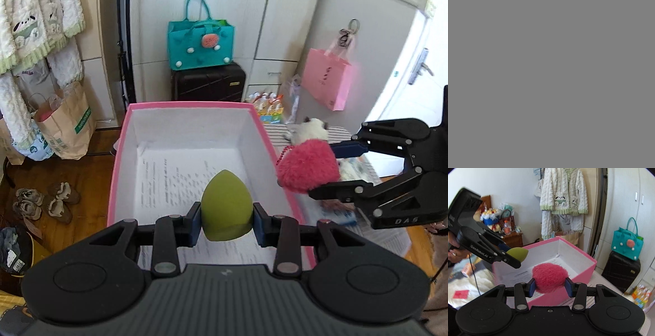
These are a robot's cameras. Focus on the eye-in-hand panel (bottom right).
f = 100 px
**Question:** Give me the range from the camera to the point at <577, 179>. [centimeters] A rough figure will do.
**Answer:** 77 cm from the camera.

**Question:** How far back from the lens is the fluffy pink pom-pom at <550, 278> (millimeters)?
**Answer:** The depth is 132 mm.

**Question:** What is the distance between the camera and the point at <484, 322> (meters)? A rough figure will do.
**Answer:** Its depth is about 0.03 m.

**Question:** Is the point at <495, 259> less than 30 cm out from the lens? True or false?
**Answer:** True.

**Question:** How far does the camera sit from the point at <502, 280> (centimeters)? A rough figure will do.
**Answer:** 33 cm or so.

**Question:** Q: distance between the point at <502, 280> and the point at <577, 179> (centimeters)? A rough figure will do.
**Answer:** The distance is about 115 cm.

